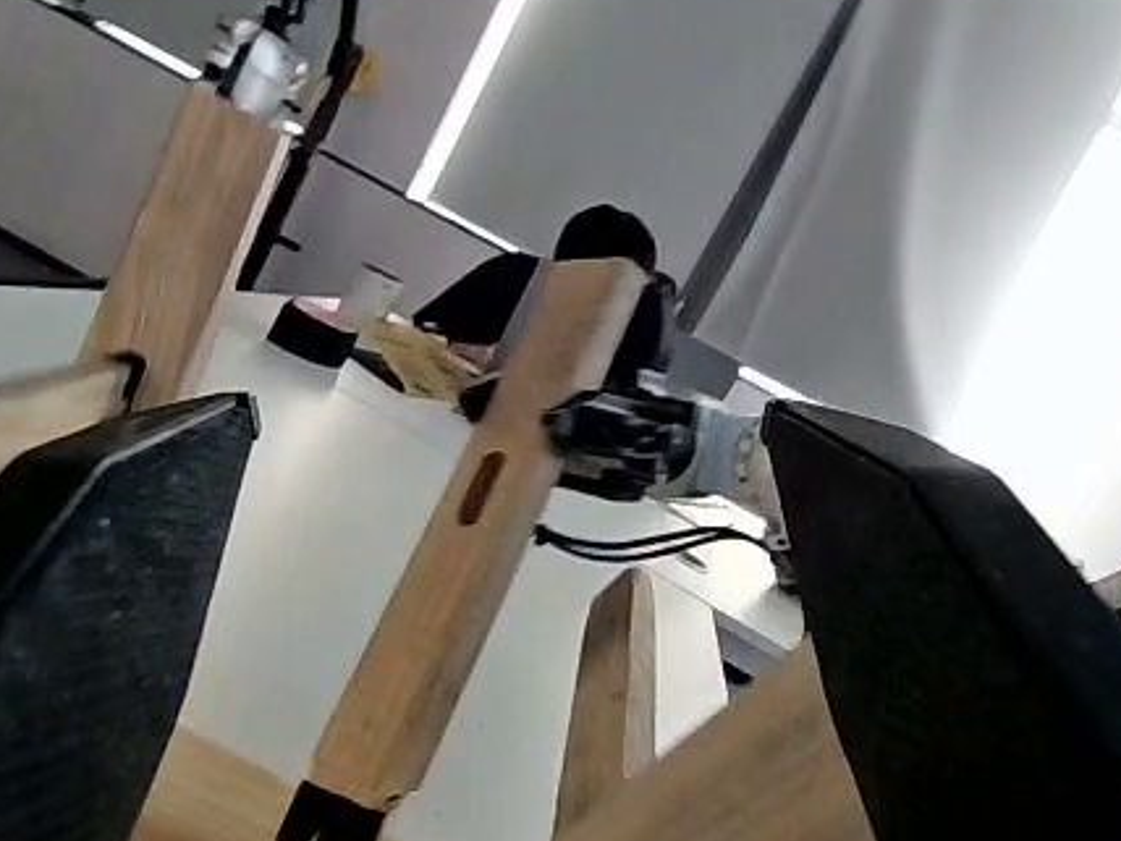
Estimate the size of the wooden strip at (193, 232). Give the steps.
True size: about 8.3 cm
Endpoints: (143, 355), (243, 113)
Size in the image = sqrt((243 - 143)^2 + (355 - 113)^2) = 262 px
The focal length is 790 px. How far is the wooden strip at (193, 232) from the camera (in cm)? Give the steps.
Distance = focal length * true size / size in the image = 790 * 8.3 / 262 = 25.0 cm
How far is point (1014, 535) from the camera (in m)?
0.063
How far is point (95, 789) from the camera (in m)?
0.065
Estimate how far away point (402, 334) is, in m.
1.062
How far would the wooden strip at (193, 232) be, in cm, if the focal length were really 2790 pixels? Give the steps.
Distance = focal length * true size / size in the image = 2790 * 8.3 / 262 = 88.4 cm
